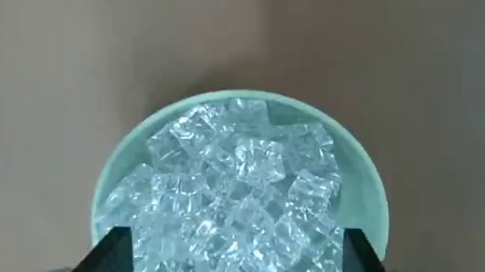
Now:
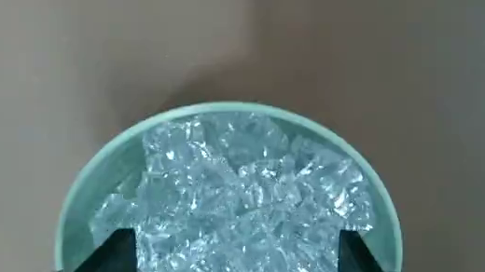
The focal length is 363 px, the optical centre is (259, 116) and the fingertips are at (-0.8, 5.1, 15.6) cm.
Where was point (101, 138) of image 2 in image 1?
[127, 126]
